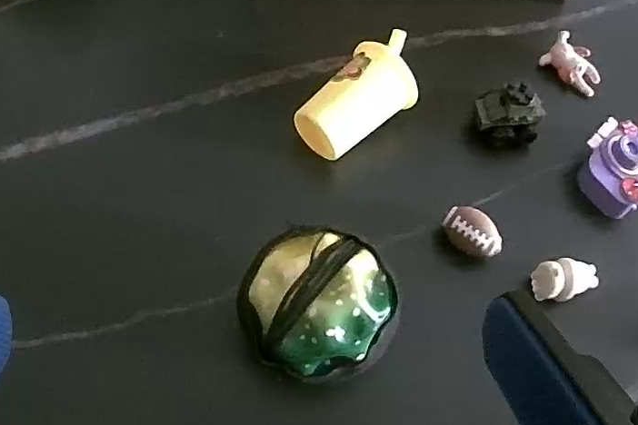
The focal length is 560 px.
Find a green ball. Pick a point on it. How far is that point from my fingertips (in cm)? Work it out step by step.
Where the fingertips would meet: pixel (242, 277), depth ~ 13.1 cm
Green ball: pixel (316, 304), depth ~ 18.6 cm
Ahead = object depth - fingertip depth = 18.6 - 13.1 = 5.5 cm
Right of the fingertips ~ 2.5 cm
Down from the fingertips ~ 2.5 cm
Straight-line distance = sqrt(ahead**2 + right**2 + down**2) = sqrt(5.5**2 + 2.5**2 + 2.5**2) = 6.5 cm
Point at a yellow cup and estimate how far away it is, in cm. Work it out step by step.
Location: (355, 109)
Edges: (299, 135), (405, 61)
Size in pixels = sqrt((405 - 299)**2 + (135 - 61)**2) = 129 px
Real size ~ 6.5 cm
Depth = focal length * real size / size in pixels = 560 * 6.5 / 129 = 28.2 cm
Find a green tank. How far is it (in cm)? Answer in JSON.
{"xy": [507, 118], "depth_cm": 27.3}
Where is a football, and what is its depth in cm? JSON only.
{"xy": [471, 232], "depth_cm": 24.0}
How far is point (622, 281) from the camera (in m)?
0.235
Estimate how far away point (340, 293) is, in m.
0.187
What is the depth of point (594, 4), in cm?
35.3
